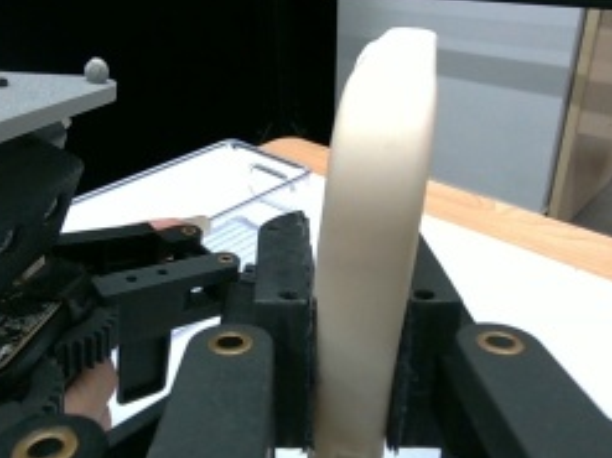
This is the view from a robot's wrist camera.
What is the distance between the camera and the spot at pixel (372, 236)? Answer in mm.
Somewhere near 73 millimetres.
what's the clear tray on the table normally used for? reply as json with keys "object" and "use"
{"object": "clear tray", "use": "holding or carrying things"}
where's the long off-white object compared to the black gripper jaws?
it's held upright between the two black gripper jaws.
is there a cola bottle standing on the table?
no, there isn't one
